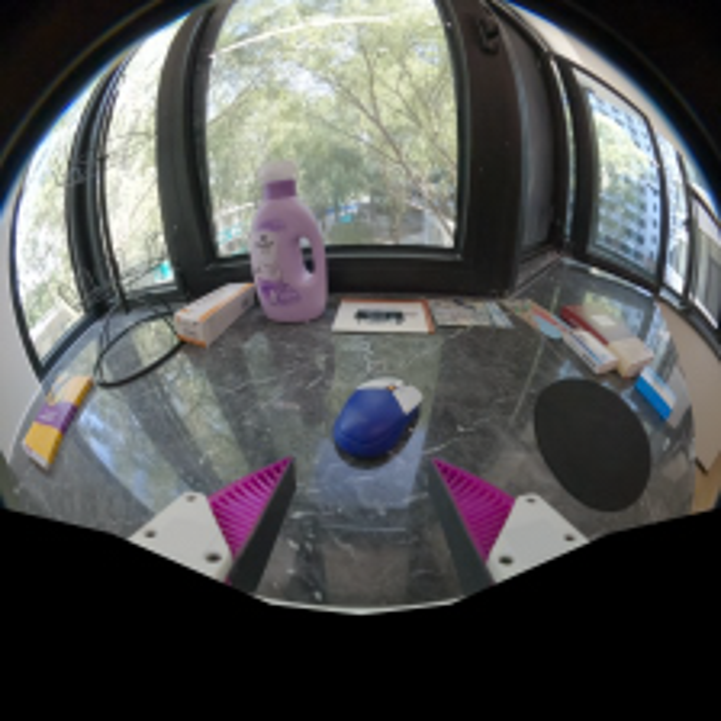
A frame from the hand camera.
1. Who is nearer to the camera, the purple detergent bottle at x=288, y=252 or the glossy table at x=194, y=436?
the glossy table
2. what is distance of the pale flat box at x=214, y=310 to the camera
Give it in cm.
approximately 42.6 cm
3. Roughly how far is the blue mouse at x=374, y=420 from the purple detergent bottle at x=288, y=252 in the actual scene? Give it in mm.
approximately 297 mm
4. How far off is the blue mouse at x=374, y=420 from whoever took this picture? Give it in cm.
approximately 25.2 cm
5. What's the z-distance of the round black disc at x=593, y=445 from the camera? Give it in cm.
approximately 23.1 cm
